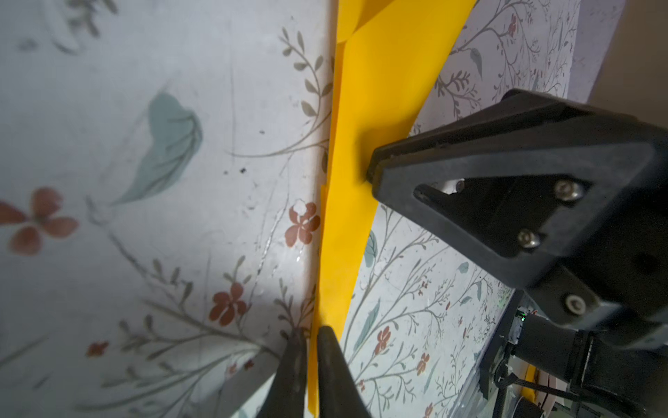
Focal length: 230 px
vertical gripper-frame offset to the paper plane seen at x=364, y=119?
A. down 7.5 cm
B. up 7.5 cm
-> B.
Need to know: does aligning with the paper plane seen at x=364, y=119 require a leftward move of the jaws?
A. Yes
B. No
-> B.
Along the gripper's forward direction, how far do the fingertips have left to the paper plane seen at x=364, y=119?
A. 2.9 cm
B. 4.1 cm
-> B.
